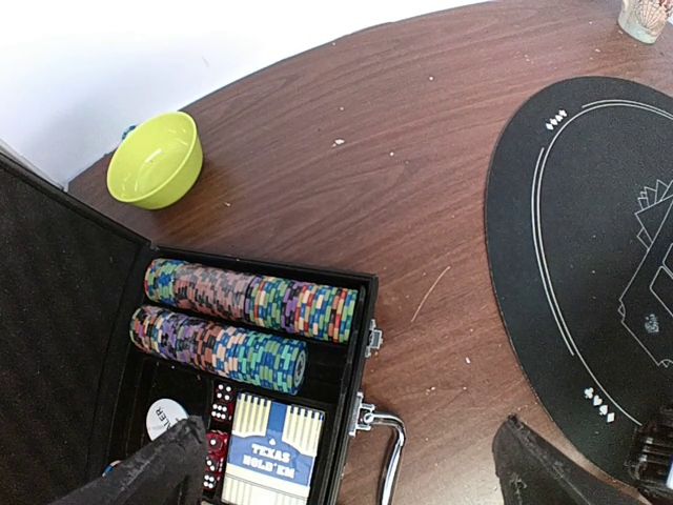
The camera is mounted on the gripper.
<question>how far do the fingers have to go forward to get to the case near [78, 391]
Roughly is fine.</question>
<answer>9cm</answer>
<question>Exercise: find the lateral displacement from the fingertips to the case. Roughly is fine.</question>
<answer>left: 23cm</answer>
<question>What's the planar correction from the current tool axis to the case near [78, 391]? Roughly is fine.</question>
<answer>left: 23cm, down: 11cm</answer>
